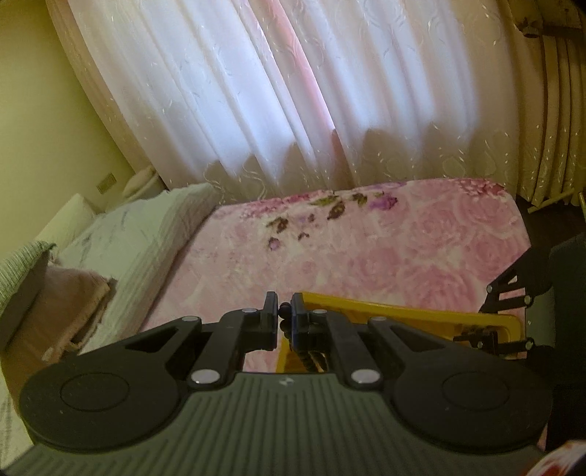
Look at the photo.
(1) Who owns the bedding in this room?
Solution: Can't tell from the photo.
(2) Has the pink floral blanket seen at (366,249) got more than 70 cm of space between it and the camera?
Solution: No.
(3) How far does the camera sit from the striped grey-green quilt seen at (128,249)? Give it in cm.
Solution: Roughly 70.9 cm.
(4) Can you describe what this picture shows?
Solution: A black gripper reaches over a yellow-edged container on a bed with a pink floral cover, with pillows and folded bedding to the left and pale curtains behind.
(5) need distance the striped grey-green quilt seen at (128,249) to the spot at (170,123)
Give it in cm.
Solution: Roughly 100.0 cm.
